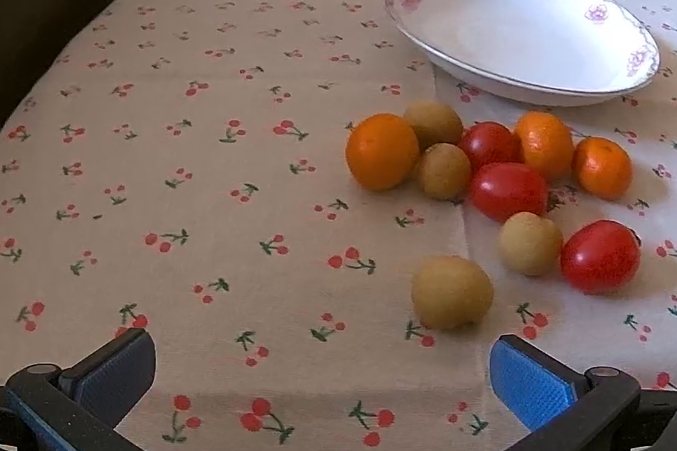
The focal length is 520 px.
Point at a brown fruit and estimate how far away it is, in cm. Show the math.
Pixel: (442, 170)
Endpoints: (443, 142), (443, 199)
Span in the image = 199 - 142 = 57 px
Actual span ≈ 2.6 cm
Depth = focal length × actual span / span in the image = 520 × 2.6 / 57 = 23.7 cm
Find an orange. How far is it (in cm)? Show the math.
Pixel: (384, 151)
Endpoints: (349, 168), (415, 135)
Span in the image = √((415 - 349)² + (168 - 135)²) = 74 px
Actual span ≈ 3.4 cm
Depth = focal length × actual span / span in the image = 520 × 3.4 / 74 = 23.9 cm
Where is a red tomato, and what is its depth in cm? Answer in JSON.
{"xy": [601, 254], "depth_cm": 19.1}
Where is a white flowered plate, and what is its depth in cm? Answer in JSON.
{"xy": [528, 34], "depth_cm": 33.5}
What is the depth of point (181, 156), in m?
0.26
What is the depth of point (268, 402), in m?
0.18
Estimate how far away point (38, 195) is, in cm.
23.7
